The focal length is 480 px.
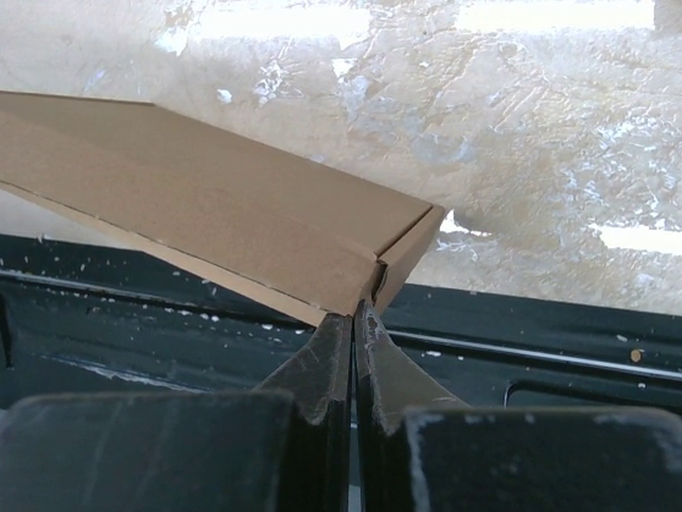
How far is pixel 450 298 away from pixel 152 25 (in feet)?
0.821

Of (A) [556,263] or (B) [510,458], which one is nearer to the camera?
(B) [510,458]

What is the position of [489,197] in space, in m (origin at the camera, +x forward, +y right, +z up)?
(0.261, 0.082, 0.032)

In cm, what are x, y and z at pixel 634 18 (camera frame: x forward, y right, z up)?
(21.6, 13.7, 11.0)

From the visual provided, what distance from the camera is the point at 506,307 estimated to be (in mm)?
277

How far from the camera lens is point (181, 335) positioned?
0.359 metres

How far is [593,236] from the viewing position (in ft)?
0.813

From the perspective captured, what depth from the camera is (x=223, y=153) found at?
238 millimetres

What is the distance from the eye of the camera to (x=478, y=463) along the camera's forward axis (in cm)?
3.1

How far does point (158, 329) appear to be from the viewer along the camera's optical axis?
365 millimetres

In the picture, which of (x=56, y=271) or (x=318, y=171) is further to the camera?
(x=56, y=271)

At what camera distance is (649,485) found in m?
0.029

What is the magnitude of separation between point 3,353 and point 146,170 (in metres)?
0.349

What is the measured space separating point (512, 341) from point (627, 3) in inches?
7.23

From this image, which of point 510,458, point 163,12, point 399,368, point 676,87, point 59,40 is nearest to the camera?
point 510,458

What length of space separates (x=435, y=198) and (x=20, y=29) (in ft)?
1.015

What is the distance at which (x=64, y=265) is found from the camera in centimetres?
39.1

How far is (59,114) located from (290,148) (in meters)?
0.122

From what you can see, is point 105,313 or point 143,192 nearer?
point 143,192

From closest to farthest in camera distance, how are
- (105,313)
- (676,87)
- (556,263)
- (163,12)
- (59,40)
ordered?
(676,87) → (556,263) → (163,12) → (59,40) → (105,313)

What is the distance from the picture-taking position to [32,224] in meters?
0.385

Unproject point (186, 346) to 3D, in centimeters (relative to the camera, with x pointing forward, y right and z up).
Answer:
(36.0, -11.4, -6.7)

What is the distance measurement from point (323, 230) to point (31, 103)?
158 millimetres
